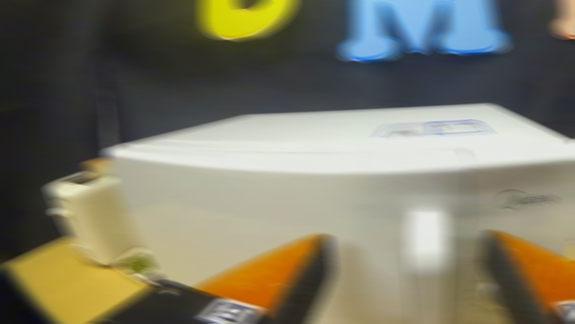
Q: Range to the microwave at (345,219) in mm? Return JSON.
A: {"answer_mm": 179}
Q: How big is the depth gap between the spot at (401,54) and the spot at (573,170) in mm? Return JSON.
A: {"answer_mm": 409}
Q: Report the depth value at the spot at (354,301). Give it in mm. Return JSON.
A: {"answer_mm": 203}
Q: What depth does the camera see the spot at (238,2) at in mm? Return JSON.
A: {"answer_mm": 653}
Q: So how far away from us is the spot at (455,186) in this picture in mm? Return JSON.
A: {"answer_mm": 145}
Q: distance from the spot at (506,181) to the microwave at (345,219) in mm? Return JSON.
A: {"answer_mm": 94}
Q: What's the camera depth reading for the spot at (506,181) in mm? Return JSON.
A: {"answer_mm": 132}
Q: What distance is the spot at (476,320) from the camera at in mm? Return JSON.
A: {"answer_mm": 172}
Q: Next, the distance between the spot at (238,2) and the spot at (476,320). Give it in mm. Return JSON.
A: {"answer_mm": 786}
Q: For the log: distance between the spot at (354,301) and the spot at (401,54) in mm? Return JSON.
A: {"answer_mm": 502}
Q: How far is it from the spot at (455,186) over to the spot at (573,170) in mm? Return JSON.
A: {"answer_mm": 68}
